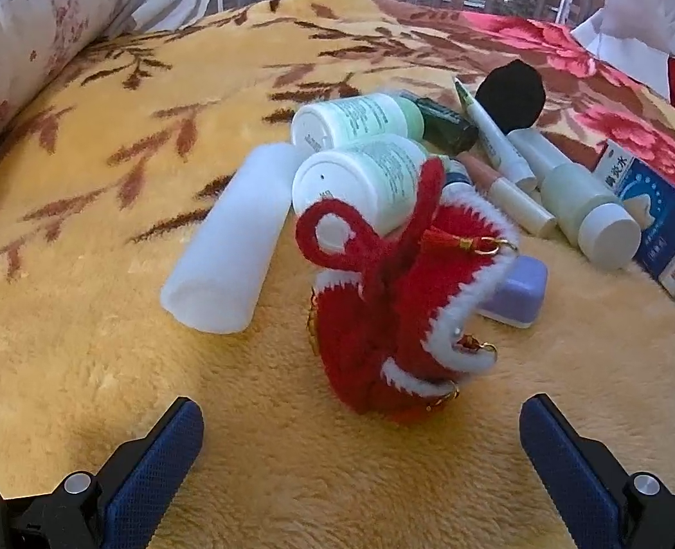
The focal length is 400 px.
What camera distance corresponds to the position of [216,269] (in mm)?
127

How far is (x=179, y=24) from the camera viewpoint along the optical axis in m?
0.46

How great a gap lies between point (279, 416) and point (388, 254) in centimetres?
6.1

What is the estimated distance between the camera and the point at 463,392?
0.12m

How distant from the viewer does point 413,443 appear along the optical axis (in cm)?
11.2

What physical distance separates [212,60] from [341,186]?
0.32 metres

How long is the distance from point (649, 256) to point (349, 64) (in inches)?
12.66

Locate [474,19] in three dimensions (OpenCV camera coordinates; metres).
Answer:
(0.217, -0.425, 0.527)

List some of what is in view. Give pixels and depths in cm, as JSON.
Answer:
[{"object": "plush yellow blanket", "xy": [425, 519], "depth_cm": 9.7}, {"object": "white cylinder", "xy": [231, 235], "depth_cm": 14.0}, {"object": "pen", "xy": [489, 132], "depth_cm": 25.6}, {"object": "blue-and-white box", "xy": [663, 215], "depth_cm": 17.0}, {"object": "red knitted pouch", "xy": [405, 313], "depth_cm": 9.8}]

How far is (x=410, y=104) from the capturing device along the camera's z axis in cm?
24.2

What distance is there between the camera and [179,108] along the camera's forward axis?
0.28 meters

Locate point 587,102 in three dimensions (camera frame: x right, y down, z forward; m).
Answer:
(0.302, -0.218, 0.382)

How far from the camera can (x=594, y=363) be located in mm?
128

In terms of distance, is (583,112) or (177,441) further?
(583,112)

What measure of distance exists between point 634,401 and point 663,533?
92 millimetres

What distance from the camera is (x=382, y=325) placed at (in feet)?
0.35

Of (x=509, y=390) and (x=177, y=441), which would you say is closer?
(x=177, y=441)

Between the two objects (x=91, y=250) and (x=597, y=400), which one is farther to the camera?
(x=91, y=250)
